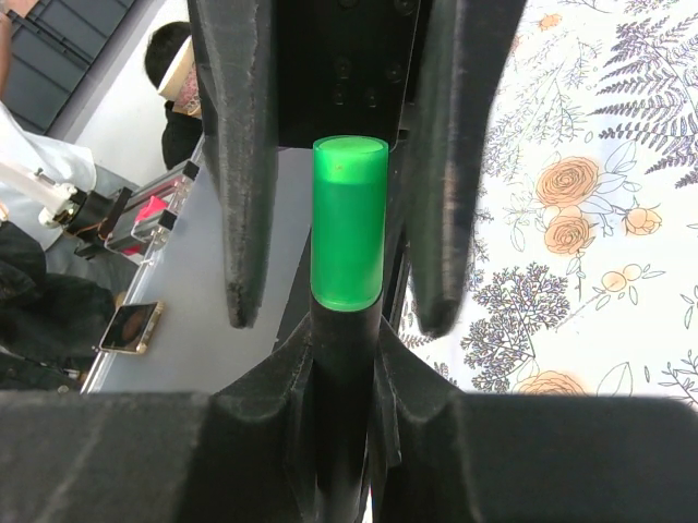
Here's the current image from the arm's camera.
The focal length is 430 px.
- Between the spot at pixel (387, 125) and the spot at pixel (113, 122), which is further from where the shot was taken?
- the spot at pixel (113, 122)
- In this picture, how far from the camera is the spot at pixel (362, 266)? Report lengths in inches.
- 3.4 in
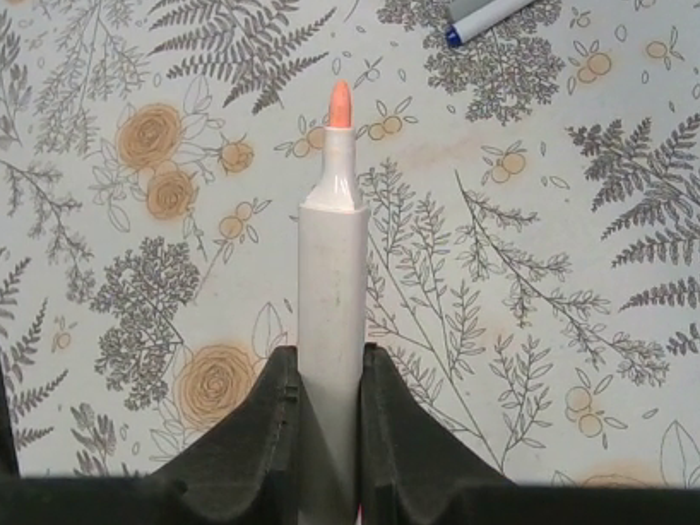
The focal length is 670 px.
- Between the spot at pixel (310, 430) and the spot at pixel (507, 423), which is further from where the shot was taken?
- the spot at pixel (507, 423)
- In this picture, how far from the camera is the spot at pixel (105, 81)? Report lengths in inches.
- 15.2 in
